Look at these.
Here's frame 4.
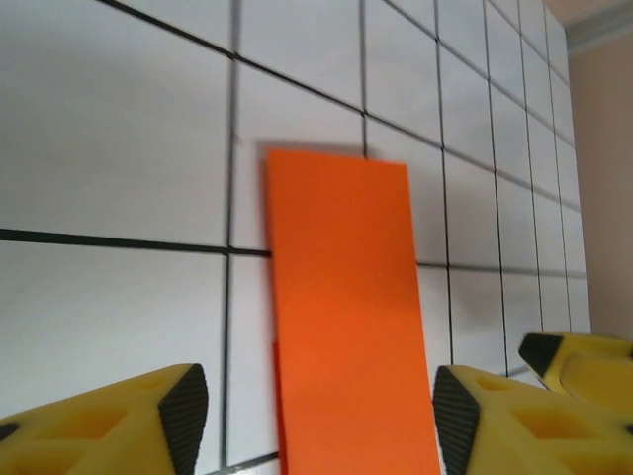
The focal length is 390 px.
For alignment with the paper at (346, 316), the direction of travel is right.
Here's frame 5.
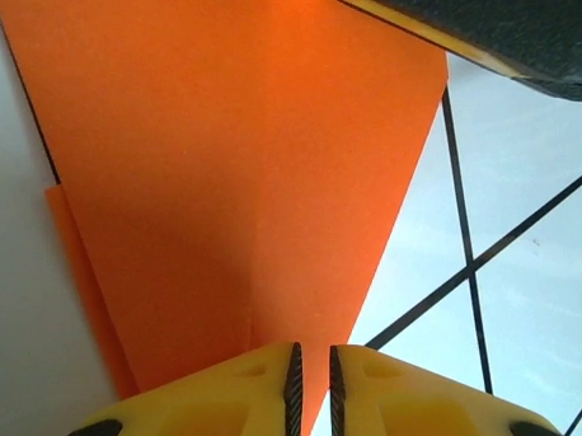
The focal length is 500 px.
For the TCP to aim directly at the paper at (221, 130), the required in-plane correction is 18 millimetres left and 39 millimetres up.
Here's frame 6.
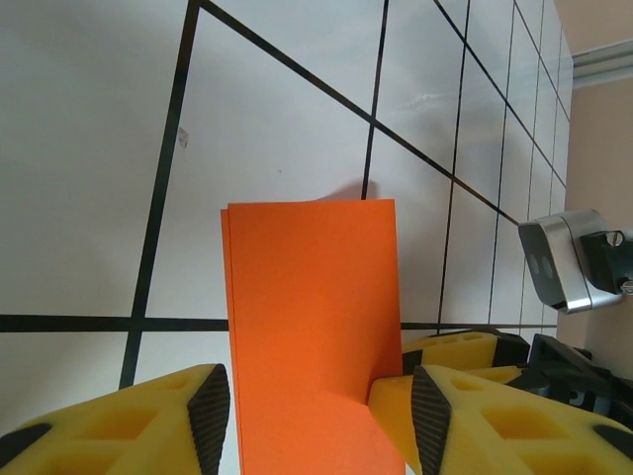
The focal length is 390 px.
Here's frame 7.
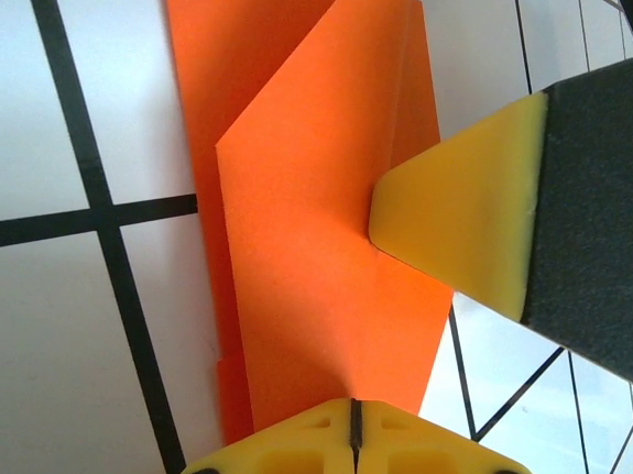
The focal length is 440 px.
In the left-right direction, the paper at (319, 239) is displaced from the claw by 8 millimetres left.
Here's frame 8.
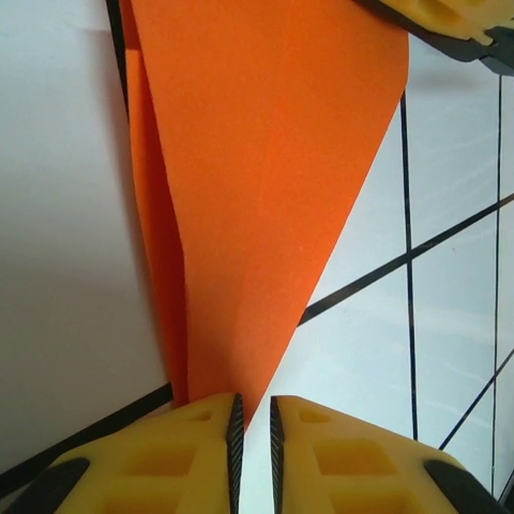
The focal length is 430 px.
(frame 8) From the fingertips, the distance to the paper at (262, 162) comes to 56 millimetres.
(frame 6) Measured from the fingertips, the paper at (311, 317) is 65 millimetres away.
